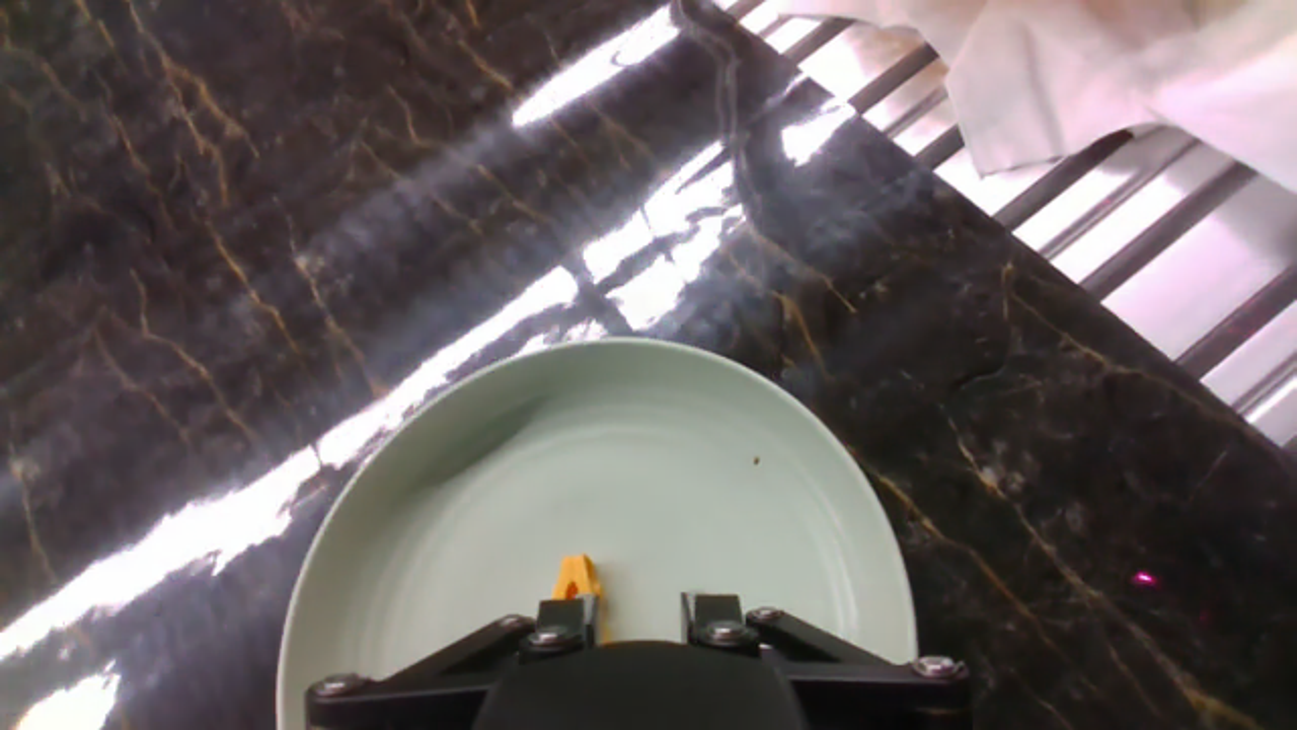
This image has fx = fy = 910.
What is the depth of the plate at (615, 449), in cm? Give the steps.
True span ≈ 17.9 cm
Edge pixels: (311, 549), (871, 487)
Span in the image = sqrt((871 - 311)^2 + (549 - 487)^2) = 563 px
Distance from the camera = focal length * true span / span in the image = 910 * 17.9 / 563 = 28.9 cm
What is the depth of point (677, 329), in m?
0.340
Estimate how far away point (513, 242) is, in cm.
37.0
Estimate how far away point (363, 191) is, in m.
0.395
